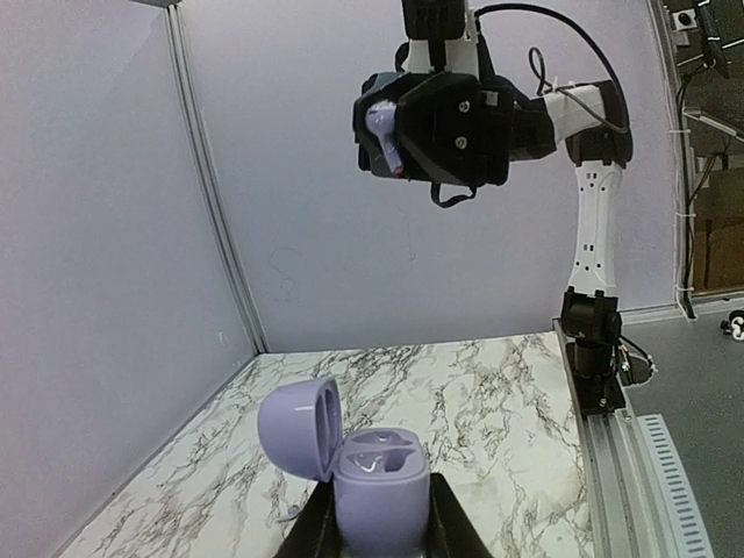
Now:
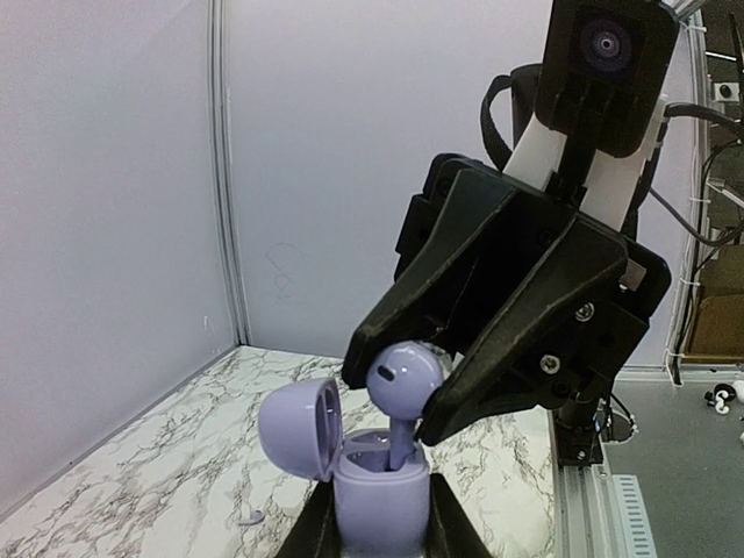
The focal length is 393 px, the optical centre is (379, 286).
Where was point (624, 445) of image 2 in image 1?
[645, 386]
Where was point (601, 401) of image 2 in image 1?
[615, 347]
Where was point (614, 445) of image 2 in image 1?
[635, 388]
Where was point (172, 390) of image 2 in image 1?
[200, 408]
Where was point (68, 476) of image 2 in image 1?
[112, 505]
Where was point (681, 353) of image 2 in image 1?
[691, 287]
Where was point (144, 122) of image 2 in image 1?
[127, 158]
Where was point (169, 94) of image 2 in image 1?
[146, 127]
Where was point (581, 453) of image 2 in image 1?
[603, 401]
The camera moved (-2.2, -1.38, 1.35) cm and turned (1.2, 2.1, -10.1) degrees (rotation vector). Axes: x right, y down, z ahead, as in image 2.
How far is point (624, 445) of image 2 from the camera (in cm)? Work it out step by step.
Match in image 1: (645, 386)
Lens distortion: too large to triangulate
Depth ≈ 48.9 cm
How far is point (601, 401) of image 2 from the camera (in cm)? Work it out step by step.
Match in image 1: (615, 347)
Lens distortion: too large to triangulate
Depth ≈ 56.8 cm
